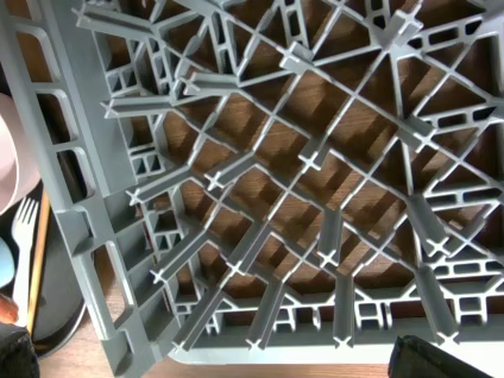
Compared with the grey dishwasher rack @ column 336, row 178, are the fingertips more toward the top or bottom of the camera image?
The fingertips are closer to the bottom edge than the grey dishwasher rack @ column 336, row 178.
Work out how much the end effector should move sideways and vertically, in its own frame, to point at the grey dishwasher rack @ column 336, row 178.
The alignment correction needed for the grey dishwasher rack @ column 336, row 178 in the gripper's frame is 8.9 centimeters to the right and 2.4 centimeters down.
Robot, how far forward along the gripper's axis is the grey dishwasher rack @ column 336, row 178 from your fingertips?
19.8 centimeters or so.
